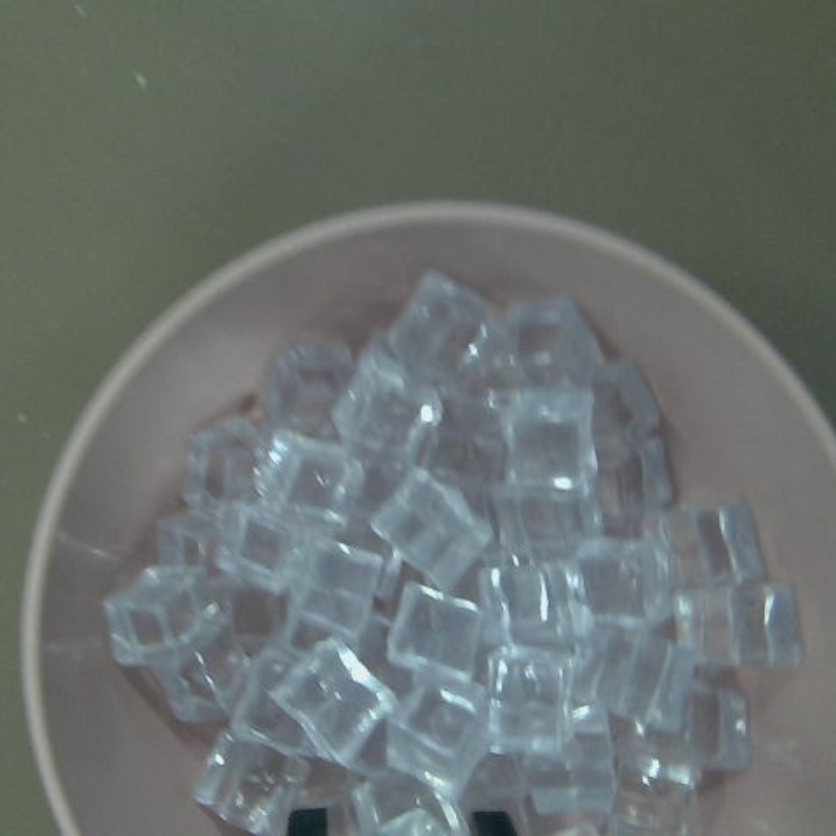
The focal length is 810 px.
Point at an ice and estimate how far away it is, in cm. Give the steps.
Location: (438, 627)
Opposite edges: (394, 620), (478, 649)
Apparent size = √((478 − 394)² + (649 − 620)²) = 89 px
Real size ≈ 2.4 cm
Depth = focal length × real size ÷ apparent size = 810 × 2.4 ÷ 89 = 21.8 cm
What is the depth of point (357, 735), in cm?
21.5
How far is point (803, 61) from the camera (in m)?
0.290
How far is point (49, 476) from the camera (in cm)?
28.5
